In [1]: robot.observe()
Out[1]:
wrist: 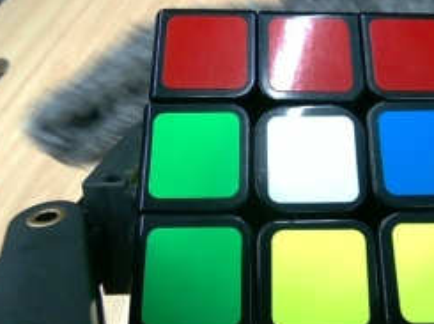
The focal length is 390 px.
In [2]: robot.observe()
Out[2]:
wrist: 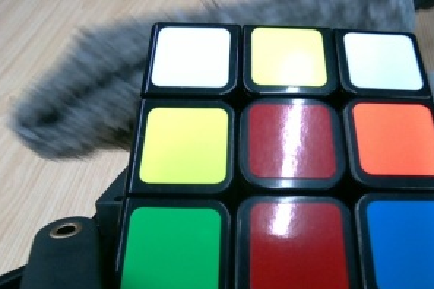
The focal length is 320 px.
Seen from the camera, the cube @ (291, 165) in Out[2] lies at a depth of 3 inches.
